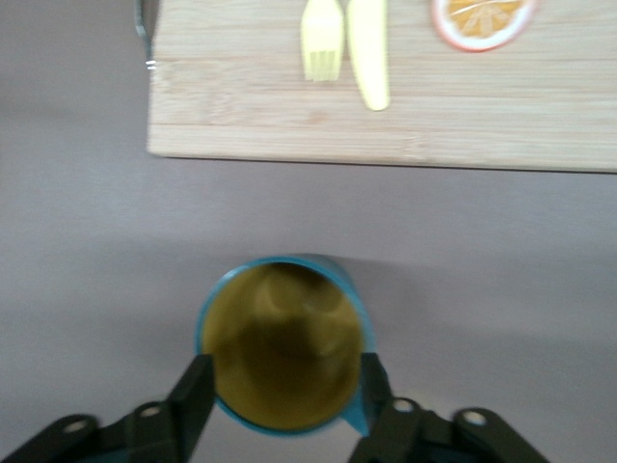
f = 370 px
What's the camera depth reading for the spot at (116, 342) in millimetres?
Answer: Maybe 291 millimeters.
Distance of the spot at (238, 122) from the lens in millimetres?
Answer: Roughly 258 millimeters from the viewpoint.
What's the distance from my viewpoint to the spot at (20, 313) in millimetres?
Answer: Maybe 305 millimeters.
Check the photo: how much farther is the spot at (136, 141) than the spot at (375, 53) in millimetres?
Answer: 50 millimeters more distance.
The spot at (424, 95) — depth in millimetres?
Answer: Somewhere near 237 millimeters.
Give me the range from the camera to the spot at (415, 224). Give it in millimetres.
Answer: Roughly 252 millimeters from the viewpoint.
